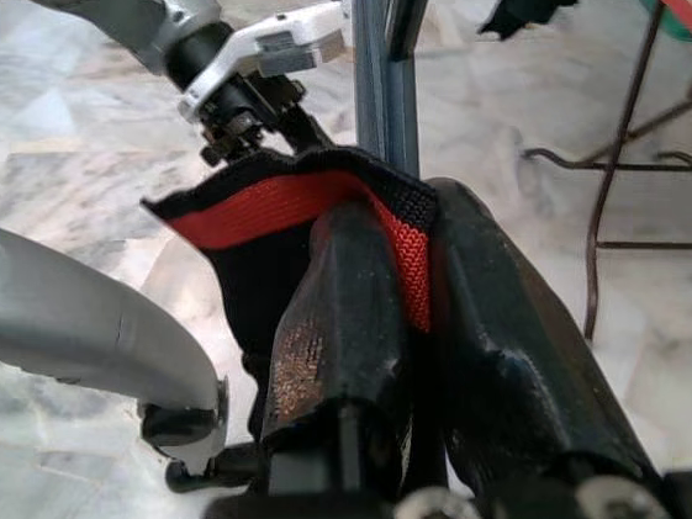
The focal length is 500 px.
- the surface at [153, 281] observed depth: 42 in.
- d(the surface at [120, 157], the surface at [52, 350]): 40 in.
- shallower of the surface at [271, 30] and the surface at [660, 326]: The surface at [271, 30].
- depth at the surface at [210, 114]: 12 in.
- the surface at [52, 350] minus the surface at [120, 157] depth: -35 in.
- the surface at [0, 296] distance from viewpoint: 13 in.
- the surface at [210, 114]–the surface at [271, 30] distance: 3 in.
